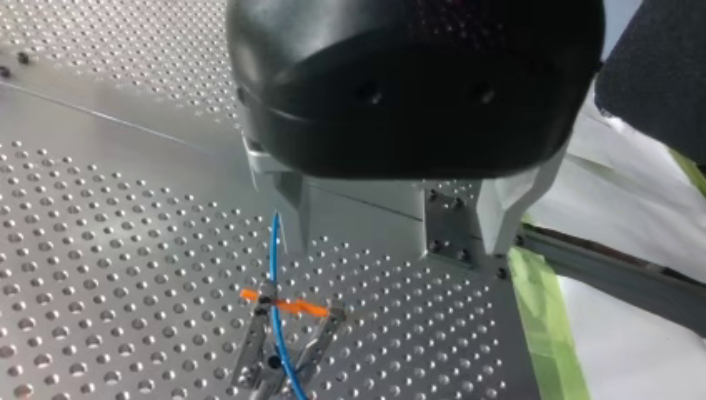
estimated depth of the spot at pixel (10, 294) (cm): 33
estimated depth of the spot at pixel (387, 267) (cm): 45
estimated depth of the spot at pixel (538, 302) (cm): 48
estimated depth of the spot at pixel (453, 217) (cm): 53
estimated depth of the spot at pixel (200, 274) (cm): 38
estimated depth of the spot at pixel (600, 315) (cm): 50
